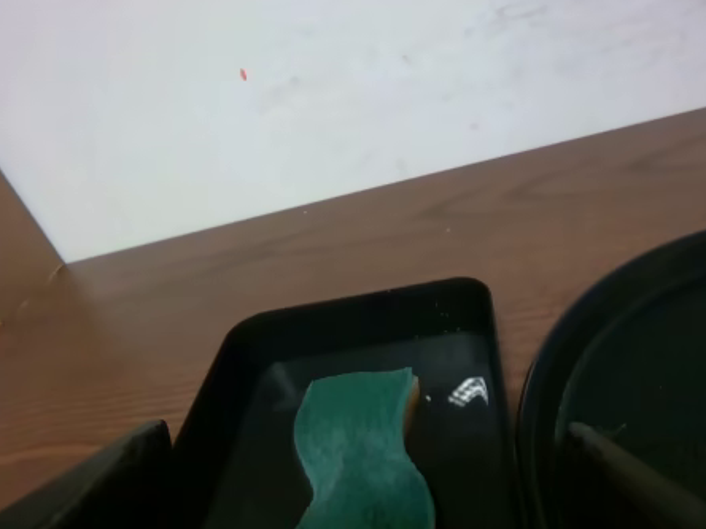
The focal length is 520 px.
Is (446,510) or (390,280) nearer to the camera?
(446,510)

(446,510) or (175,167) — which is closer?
(446,510)

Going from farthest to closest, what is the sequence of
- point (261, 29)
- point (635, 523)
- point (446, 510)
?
point (261, 29) → point (446, 510) → point (635, 523)

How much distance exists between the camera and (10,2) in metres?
0.556

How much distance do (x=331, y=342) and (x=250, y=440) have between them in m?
0.089

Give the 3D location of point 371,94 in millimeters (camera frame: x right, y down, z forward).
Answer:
(20, -186, 565)

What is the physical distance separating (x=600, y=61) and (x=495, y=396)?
40.3 centimetres

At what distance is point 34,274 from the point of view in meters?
0.687

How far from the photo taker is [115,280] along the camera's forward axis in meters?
0.635

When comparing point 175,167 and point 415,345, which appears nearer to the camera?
point 415,345

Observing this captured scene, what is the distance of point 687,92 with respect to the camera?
1.748ft

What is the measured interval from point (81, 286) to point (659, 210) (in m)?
0.638

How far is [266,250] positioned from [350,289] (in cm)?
15.6

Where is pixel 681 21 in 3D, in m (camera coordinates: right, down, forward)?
(0.325, -0.240, 0.499)

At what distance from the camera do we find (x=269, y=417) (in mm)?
349

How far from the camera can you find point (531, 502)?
0.736 ft

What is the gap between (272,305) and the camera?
472 millimetres

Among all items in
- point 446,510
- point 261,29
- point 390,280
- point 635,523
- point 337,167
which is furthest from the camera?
point 337,167

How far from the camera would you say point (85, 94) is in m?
0.600

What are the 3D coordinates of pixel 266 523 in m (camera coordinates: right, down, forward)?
(-0.047, 0.141, 0.280)

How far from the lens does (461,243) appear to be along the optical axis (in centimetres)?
46.2

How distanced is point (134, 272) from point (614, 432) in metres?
0.556

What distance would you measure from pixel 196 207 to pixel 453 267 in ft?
1.230
